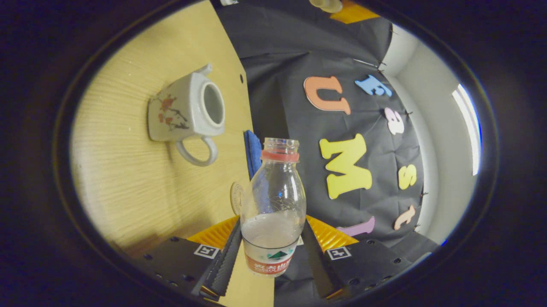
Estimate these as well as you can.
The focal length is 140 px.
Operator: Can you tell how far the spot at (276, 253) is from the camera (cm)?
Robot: 9.5
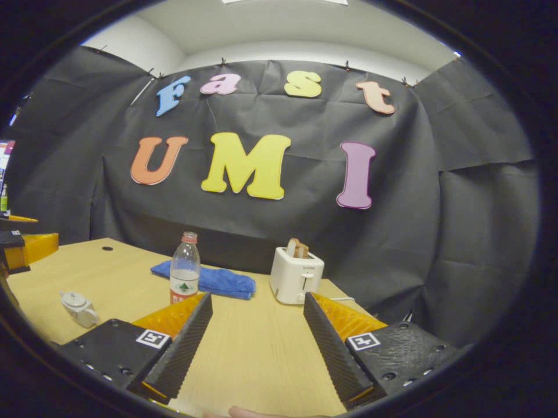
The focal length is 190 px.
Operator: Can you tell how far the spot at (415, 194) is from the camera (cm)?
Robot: 65.4
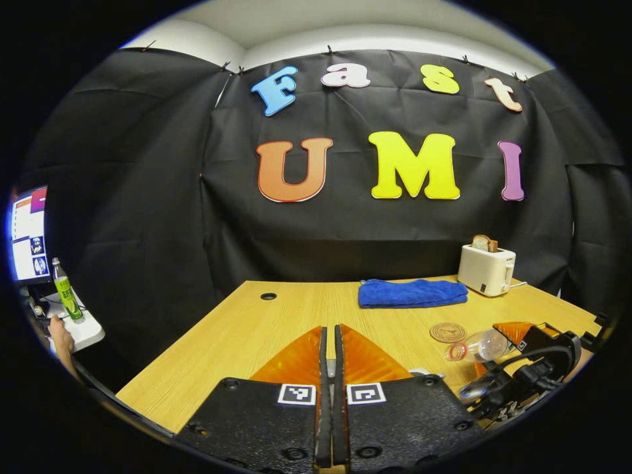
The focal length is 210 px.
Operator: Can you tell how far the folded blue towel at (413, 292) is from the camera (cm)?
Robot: 55.6
